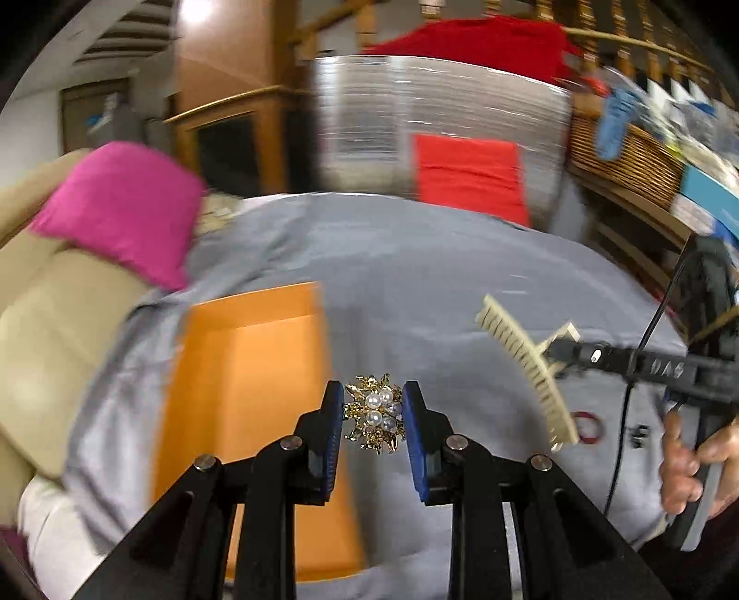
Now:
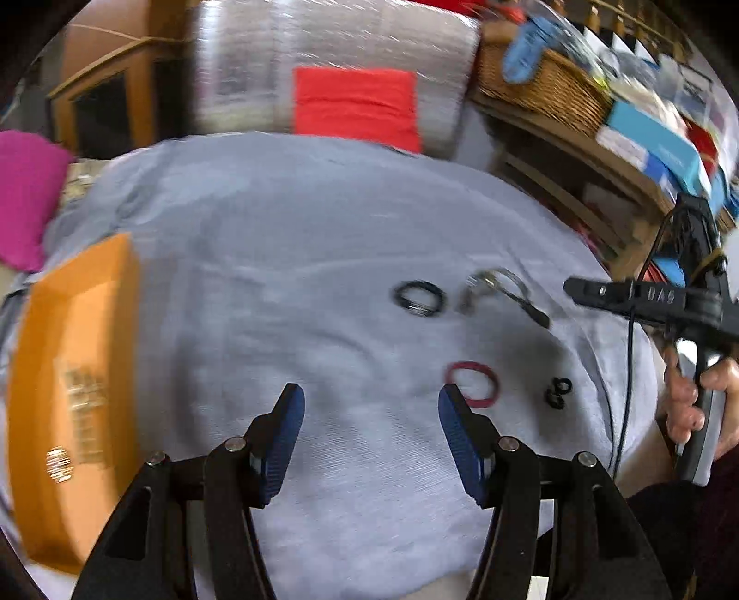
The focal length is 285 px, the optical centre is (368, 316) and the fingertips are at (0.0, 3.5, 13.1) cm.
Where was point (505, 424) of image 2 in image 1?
[605, 456]
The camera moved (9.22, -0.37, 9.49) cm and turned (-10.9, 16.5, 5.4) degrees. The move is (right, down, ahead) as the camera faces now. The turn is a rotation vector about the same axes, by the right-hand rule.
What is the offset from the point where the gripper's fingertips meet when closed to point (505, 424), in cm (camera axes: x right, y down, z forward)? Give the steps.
In image 1: (605, 456)
Lens distortion: too large to triangulate
Estimated depth ≈ 22.4 cm
Right of the camera ≈ 12.5 cm
Down from the camera ≈ 9.8 cm
From the fingertips = (right, down, depth) - fingertips = (12.5, 9.8, 22.4) - (0.0, 3.5, 13.1) = (12.5, 6.3, 9.3) cm
Would closing now pinch that exact spot? no
